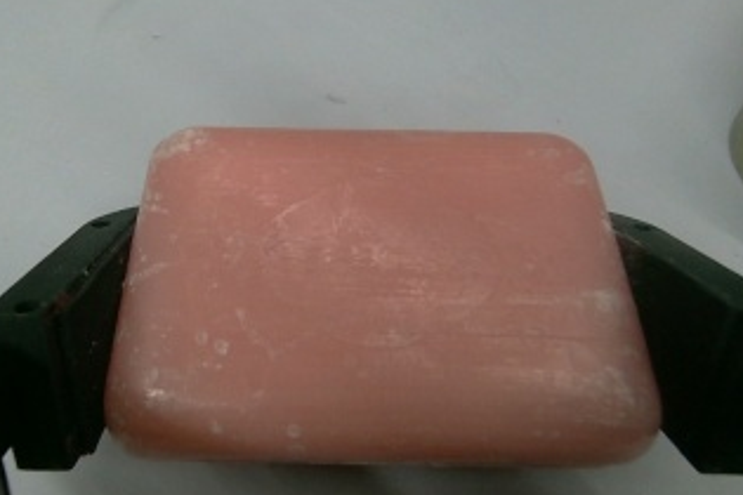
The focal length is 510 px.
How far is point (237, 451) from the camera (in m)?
0.063
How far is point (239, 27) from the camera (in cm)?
14.3
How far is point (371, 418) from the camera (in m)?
0.062
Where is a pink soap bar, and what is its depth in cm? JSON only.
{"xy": [378, 314], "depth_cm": 6.8}
